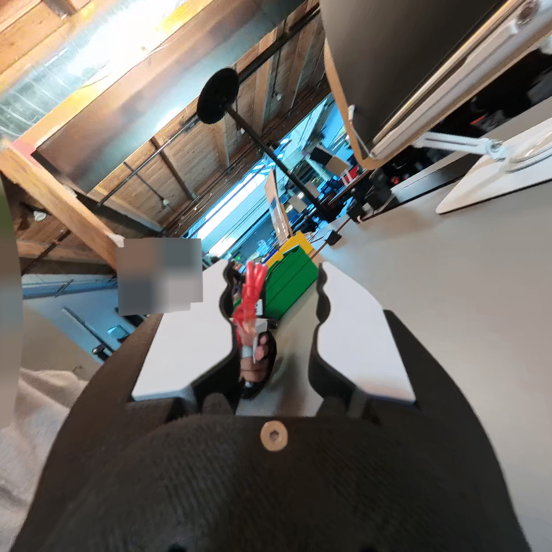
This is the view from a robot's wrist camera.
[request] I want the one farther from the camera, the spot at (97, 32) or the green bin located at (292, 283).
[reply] the spot at (97, 32)
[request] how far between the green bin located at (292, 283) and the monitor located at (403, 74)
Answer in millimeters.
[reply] 444 millimeters
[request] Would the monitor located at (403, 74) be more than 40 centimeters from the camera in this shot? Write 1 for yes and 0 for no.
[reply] 0
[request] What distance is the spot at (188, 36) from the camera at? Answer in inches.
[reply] 86.3 inches
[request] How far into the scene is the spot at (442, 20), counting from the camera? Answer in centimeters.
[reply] 21.7 centimeters
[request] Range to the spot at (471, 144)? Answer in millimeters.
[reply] 341 millimeters
